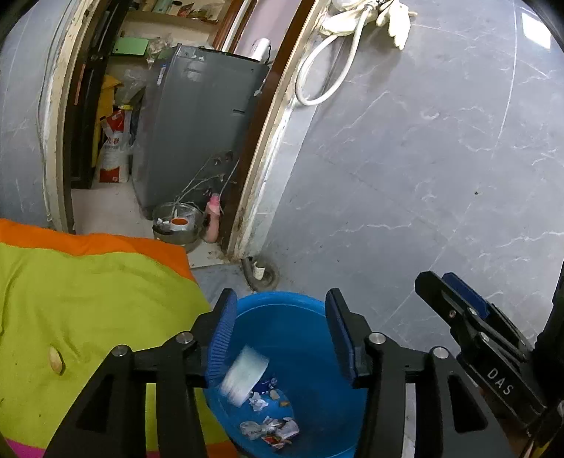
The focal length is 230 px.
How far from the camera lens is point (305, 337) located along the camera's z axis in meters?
0.368

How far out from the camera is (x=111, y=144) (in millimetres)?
1040

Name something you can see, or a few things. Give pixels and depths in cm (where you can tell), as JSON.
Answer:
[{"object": "grey marbled wall", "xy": [426, 172], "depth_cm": 48.7}, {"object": "blue basin", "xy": [296, 313], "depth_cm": 35.0}, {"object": "small beige scrap", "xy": [56, 361]}]

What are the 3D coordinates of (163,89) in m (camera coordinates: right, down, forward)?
(-0.474, -0.571, 0.701)

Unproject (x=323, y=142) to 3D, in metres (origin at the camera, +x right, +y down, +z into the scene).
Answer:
(0.145, -0.299, 0.738)

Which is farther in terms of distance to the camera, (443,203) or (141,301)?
(443,203)

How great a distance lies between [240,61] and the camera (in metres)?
0.816

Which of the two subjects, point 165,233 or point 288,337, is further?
point 165,233

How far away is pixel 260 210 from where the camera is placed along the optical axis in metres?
0.911

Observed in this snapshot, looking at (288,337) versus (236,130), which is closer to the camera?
(288,337)

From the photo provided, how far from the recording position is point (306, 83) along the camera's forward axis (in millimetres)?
667

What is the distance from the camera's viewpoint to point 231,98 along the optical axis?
0.913 m

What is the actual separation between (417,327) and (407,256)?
0.205 meters

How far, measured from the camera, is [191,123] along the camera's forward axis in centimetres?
87.3

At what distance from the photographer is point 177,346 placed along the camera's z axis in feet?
0.231

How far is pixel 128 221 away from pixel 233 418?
39.82 inches

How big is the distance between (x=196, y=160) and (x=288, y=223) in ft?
1.760

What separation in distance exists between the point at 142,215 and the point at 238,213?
569mm
